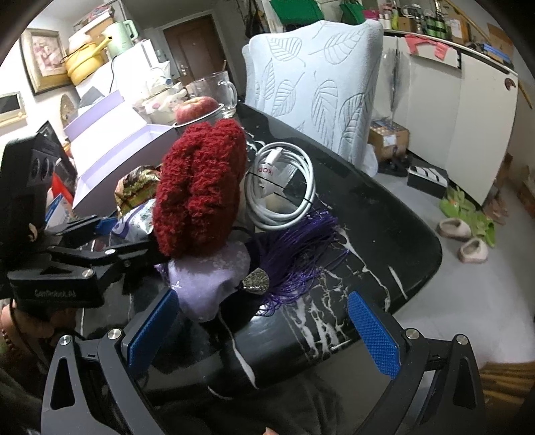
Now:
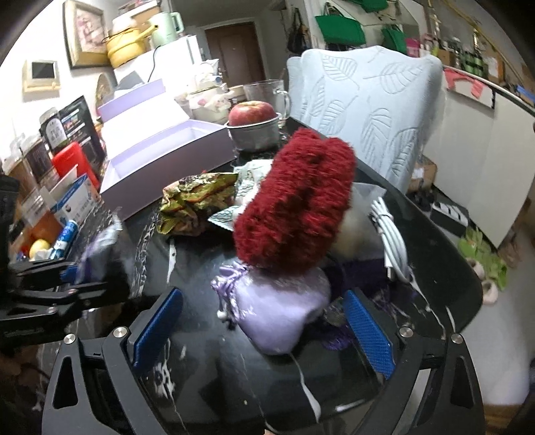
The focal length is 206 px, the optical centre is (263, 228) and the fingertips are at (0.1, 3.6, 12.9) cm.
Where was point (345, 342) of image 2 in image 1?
[273, 308]
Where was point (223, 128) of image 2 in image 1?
[171, 128]
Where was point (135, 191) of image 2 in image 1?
[102, 200]
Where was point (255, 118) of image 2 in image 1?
[196, 114]
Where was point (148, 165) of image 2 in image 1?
[112, 173]
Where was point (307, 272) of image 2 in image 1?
[224, 248]
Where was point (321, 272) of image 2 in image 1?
[242, 247]
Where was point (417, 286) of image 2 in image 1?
[351, 248]
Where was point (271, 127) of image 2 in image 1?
[215, 118]
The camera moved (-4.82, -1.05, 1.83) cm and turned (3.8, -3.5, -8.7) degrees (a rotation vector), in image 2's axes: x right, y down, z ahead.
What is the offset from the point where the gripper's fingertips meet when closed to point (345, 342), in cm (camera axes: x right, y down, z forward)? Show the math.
Same point in image 1: (273, 308)
Lens distortion: too large to triangulate
Depth by eye ~ 11.2 cm
Right of the camera ~ 5.4 cm
Down from the camera ~ 7.5 cm
Offset = (right, down, depth) - fingertips = (5.4, 7.5, 11.2) - (0.1, 3.6, 12.9) = (5.3, 3.9, -1.7) cm
Between the fingers? no
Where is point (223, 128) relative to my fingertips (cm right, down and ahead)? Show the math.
Same point in image 1: (171, 128)
Lens distortion: too large to triangulate
Depth by eye ~ 29.1 cm
Right of the camera ~ -6.2 cm
Down from the camera ~ -15.6 cm
Offset = (right, down, depth) - fingertips = (-6.2, -15.6, 29.1) - (0.1, 3.6, 12.9) = (-6.3, -19.2, 16.2) cm
Between the fingers? no
